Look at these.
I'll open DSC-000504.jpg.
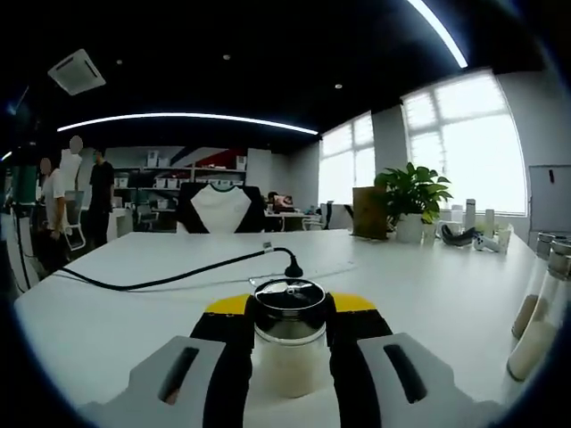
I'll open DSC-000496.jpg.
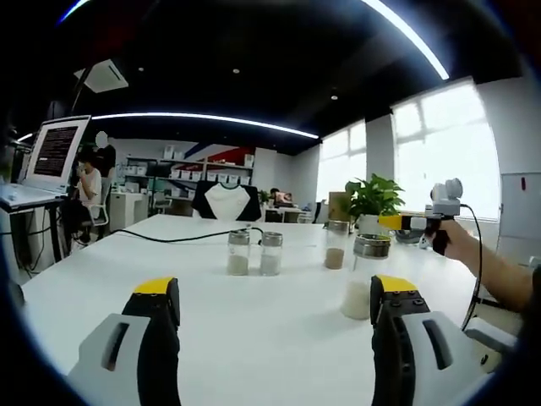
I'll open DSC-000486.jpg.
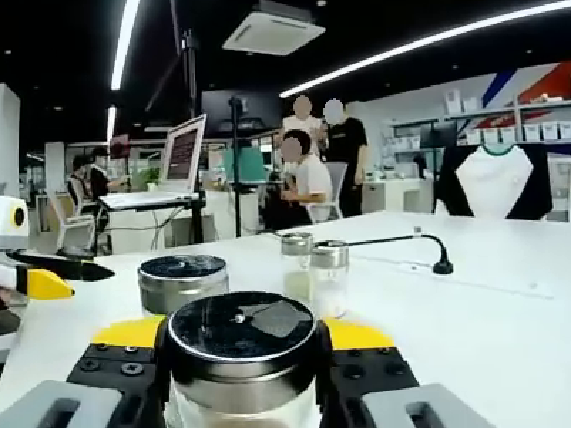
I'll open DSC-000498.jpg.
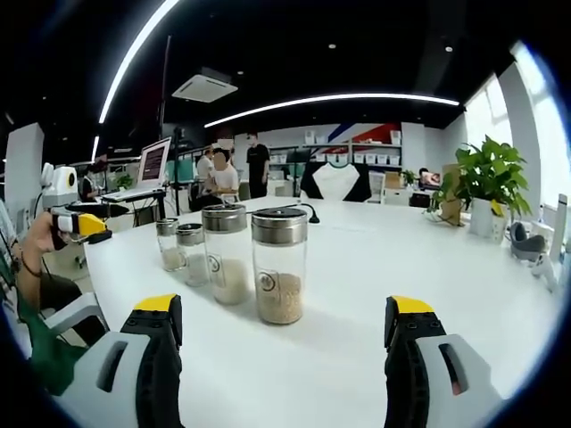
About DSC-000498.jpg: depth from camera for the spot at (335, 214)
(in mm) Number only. 747
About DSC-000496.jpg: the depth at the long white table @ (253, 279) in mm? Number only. 328
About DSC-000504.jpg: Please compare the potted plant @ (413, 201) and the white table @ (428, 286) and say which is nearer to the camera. white table
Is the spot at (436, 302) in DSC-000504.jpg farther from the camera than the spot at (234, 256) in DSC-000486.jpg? no
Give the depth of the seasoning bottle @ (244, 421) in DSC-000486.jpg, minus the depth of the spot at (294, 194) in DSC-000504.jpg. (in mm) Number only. -5162
